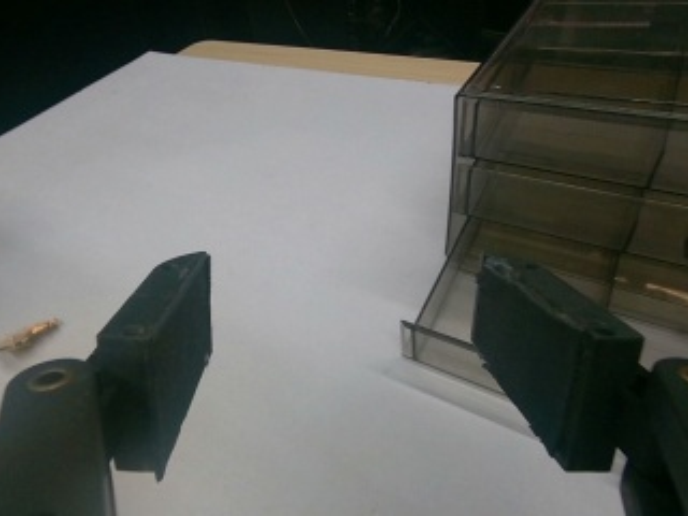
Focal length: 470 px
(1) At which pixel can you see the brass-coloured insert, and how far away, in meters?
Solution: 48,381, 0.062 m
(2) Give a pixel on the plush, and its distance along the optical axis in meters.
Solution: no plush visible
